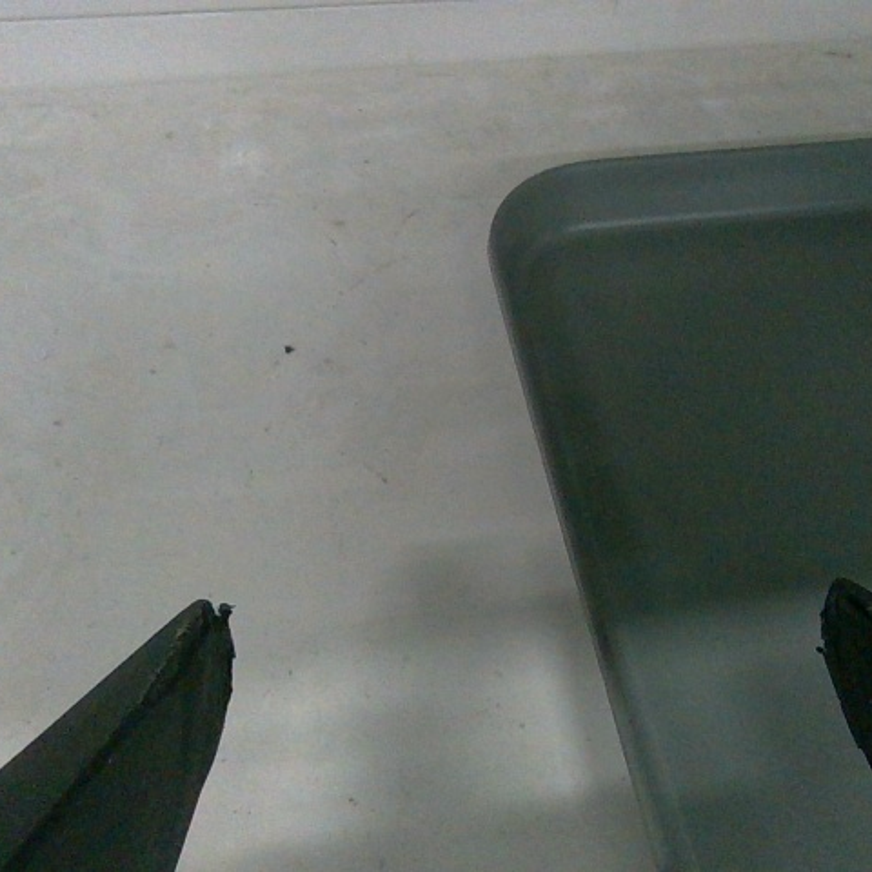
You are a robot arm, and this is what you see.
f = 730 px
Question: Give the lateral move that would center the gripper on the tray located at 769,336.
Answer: 74 millimeters right

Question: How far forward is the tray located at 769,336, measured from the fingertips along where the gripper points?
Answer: Approx. 98 millimeters

